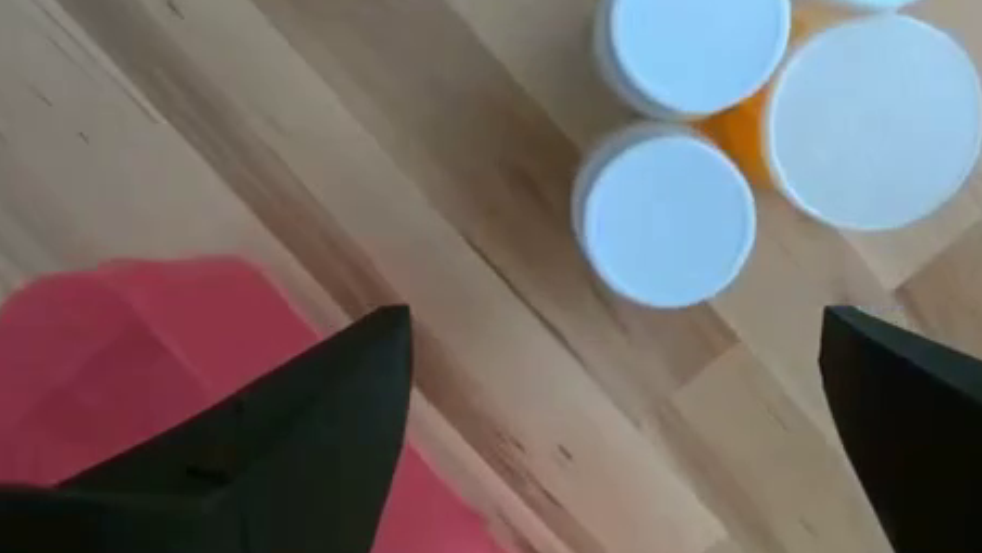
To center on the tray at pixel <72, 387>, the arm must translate left.
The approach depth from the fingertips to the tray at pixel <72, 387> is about 92 millimetres.
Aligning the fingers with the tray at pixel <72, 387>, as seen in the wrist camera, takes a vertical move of 75 millimetres down.
